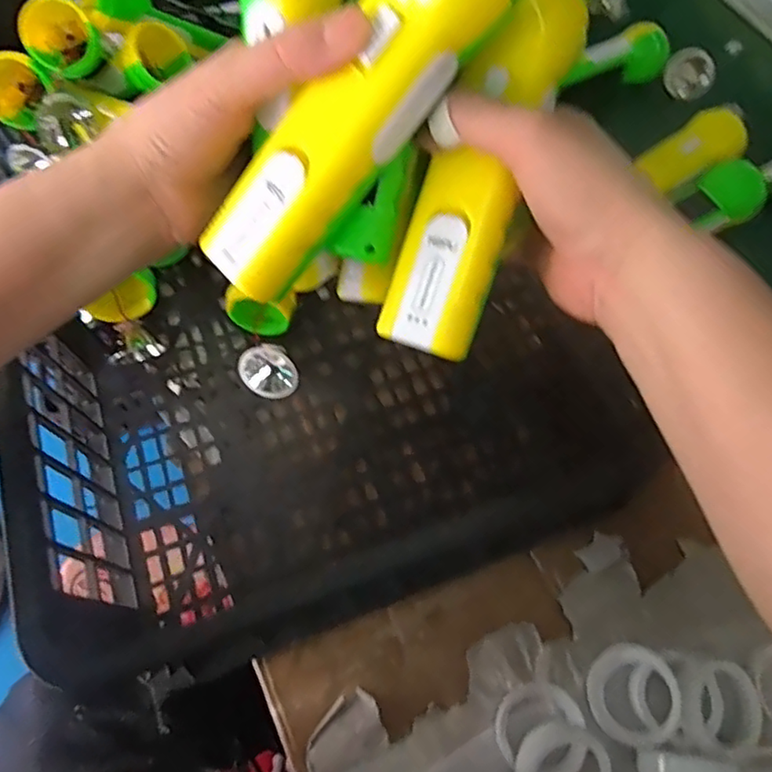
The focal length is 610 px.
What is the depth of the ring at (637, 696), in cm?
38.7
